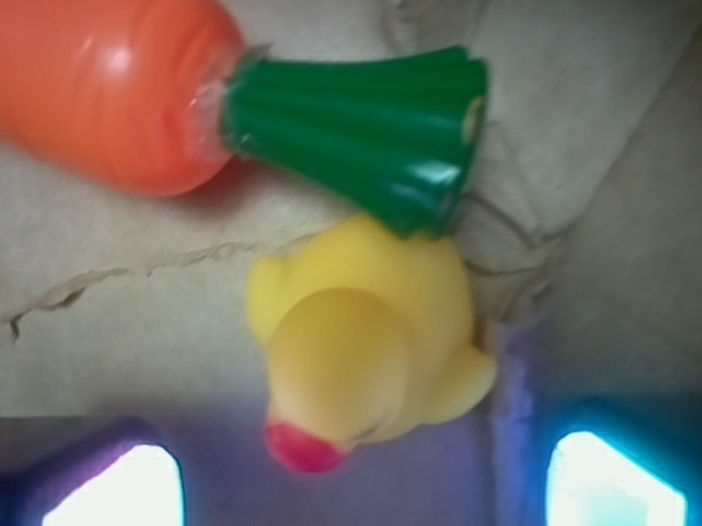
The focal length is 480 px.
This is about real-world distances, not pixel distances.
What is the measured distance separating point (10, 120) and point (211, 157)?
0.032m

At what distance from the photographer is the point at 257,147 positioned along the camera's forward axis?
0.061 m

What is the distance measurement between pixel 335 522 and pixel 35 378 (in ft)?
0.196

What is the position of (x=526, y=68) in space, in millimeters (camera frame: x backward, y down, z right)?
(-72, -29, 27)

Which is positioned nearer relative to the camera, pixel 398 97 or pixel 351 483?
pixel 398 97

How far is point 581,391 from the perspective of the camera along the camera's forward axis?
0.072 m

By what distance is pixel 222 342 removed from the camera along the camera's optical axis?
8.0 cm

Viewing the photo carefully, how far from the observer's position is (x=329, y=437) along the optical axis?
55mm

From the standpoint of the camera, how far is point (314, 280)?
61 millimetres

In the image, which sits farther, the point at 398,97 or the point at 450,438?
the point at 450,438

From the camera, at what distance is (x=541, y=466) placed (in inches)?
2.86

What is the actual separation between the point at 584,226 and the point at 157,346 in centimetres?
7.2

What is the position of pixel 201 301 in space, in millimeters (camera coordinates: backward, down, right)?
(-80, 7, -25)

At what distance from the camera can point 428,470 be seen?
76 mm

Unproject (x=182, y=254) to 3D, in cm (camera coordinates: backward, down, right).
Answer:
(-8.0, -0.2, -2.9)

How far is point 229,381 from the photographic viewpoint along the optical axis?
0.080 meters

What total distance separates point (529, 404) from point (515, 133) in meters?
0.041

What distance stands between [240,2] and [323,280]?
51 millimetres

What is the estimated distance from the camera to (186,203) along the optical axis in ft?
0.264

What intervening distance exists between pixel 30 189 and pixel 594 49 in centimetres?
9.7
